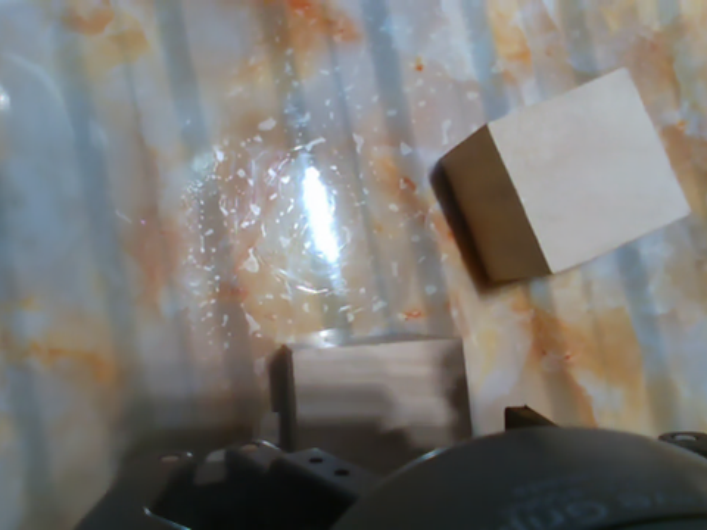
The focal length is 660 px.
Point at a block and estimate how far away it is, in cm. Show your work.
Position in the image: (561, 175)
Edge pixels: (530, 107), (595, 257)
Span in the image = sqrt((595 - 530)^2 + (257 - 107)^2) = 163 px
Physical span ≈ 5.8 cm
Distance from the camera = focal length * physical span / span in the image = 660 * 5.8 / 163 = 23.5 cm
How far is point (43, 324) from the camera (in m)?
0.28
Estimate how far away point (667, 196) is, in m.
0.24
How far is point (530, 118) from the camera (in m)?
0.24
